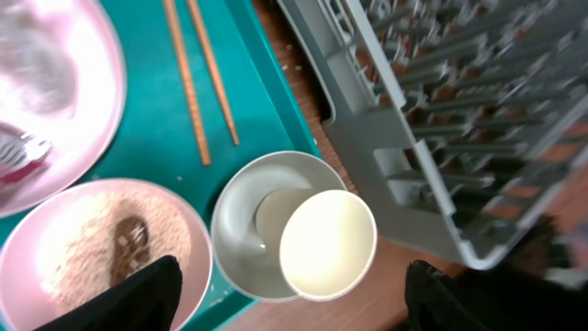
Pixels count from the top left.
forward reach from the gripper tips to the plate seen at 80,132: 128 mm
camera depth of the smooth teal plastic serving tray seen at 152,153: 234 mm
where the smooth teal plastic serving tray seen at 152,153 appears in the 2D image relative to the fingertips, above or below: above
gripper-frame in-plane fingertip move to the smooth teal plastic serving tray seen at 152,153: 112 mm left and 22 mm down
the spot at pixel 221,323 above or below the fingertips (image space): below
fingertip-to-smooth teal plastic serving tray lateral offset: 112 mm left
